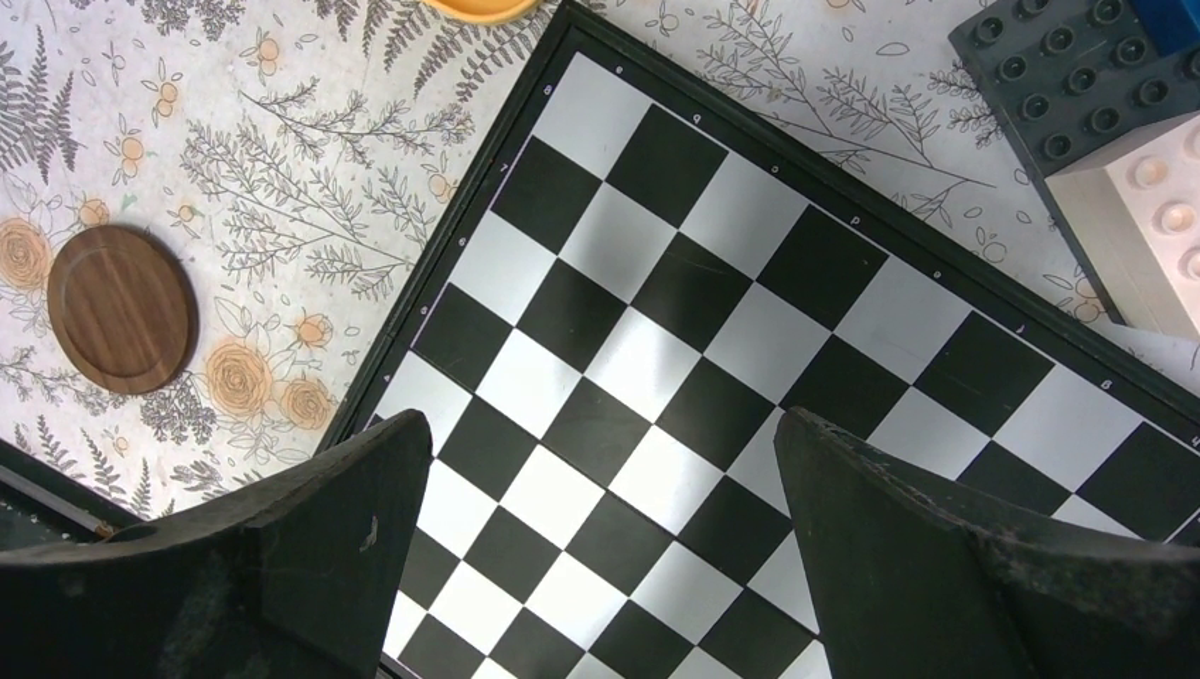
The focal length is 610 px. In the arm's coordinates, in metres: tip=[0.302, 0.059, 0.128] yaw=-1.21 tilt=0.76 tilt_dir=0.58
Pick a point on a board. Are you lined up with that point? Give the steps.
Board: pixel (709, 326)
Spot straight below the gripper: (658, 355)
Offset right in the picture ≈ 0.021 m
Offset up in the picture ≈ 0.012 m
Picture right, in the arm's axes = (cos(yaw), sin(yaw)) = (cos(-1.21), sin(-1.21)) = (0.353, -0.936)
Picture up, in the arm's axes = (-sin(yaw), cos(yaw)) = (0.936, 0.353)
Move = offset right × picture right + offset up × picture up = 0.021 × (0.353, -0.936) + 0.012 × (0.936, 0.353) = (0.019, -0.015) m
Target = tip + move = (0.302, 0.059) + (0.019, -0.015) = (0.321, 0.044) m
Distance to move = √(0.019² + (-0.015)²) = 0.024 m
Lined up (within 0.02 m)? 0.024 ≥ 0.02, so no
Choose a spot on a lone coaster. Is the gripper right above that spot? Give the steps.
Lone coaster: pixel (120, 307)
Spot straight below the gripper: (658, 355)
Offset right in the picture ≈ -0.286 m
Offset up in the picture ≈ 0.017 m
Picture right, in the arm's axes = (cos(yaw), sin(yaw)) = (cos(-1.21), sin(-1.21)) = (0.353, -0.936)
Picture up, in the arm's axes = (-sin(yaw), cos(yaw)) = (0.936, 0.353)
Move = offset right × picture right + offset up × picture up = -0.286 × (0.353, -0.936) + 0.017 × (0.936, 0.353) = (-0.085, 0.274) m
Target = tip + move = (0.302, 0.059) + (-0.085, 0.274) = (0.217, 0.333) m
Distance to move = √((-0.085)² + 0.274²) = 0.287 m
Lined up (within 0.02 m)? 0.287 ≥ 0.02, so no
